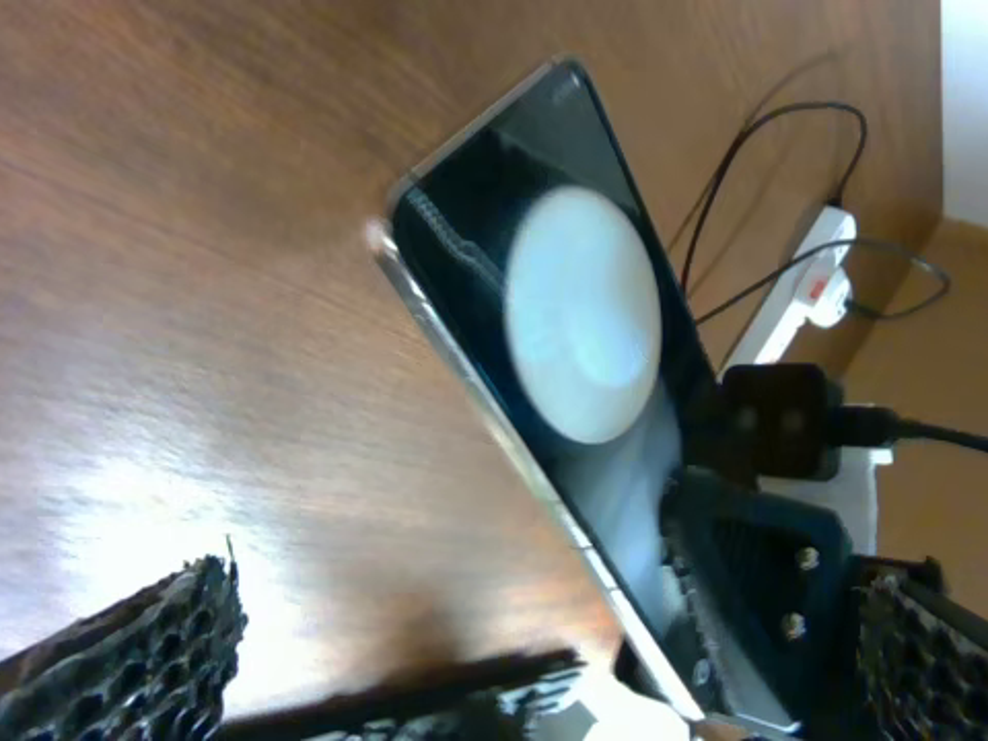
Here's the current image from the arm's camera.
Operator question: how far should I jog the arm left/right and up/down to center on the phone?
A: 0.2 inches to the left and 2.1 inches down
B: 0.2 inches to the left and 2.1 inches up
B
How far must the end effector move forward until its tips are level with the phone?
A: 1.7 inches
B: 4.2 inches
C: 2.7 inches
C
